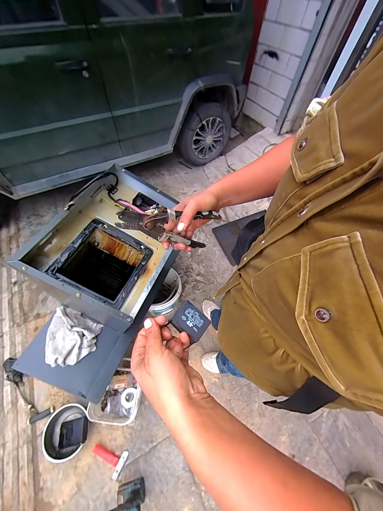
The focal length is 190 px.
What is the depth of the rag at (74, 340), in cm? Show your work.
Edges: (72, 309), (51, 367)
Physical span across the view ≈ 25.3 cm
Span in pixels = √((72 − 51)² + (367 − 309)²) = 62 px
Distance from the camera = focal length × physical span ÷ span in pixels = 190 × 25.3 ÷ 62 = 77.5 cm
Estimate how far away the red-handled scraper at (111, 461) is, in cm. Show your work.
Edges: (92, 449), (124, 465)
Physical span across the view ≈ 16.7 cm
Span in pixels = √((124 − 92)² + (465 − 449)²) = 36 px
Distance from the camera = focal length × physical span ÷ span in pixels = 190 × 16.7 ÷ 36 = 88.1 cm
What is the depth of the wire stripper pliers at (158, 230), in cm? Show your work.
Edges: (117, 212), (221, 219)
Physical span across the view ≈ 18.5 cm
Span in pixels = √((221 − 117)² + (219 − 212)²) = 104 px
Distance from the camera = focal length × physical span ÷ span in pixels = 190 × 18.5 ÷ 104 = 33.8 cm
